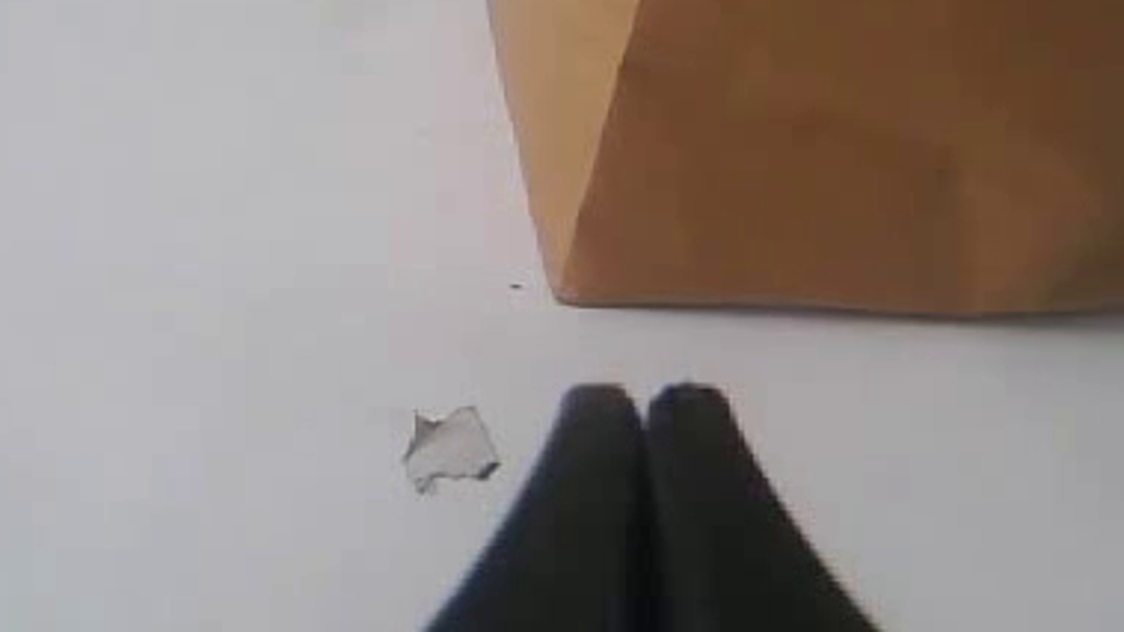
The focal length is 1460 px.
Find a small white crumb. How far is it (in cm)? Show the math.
Pixel: (452, 446)
Edges: (404, 458), (490, 438)
Size in the image = √((490 - 404)² + (458 - 438)²) = 88 px
Actual size ≈ 2.0 cm
Depth = focal length · actual size / size in the image = 1460 · 2.0 / 88 = 33.2 cm
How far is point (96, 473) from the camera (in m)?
0.312
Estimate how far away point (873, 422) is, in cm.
36.4
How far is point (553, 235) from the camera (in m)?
0.384
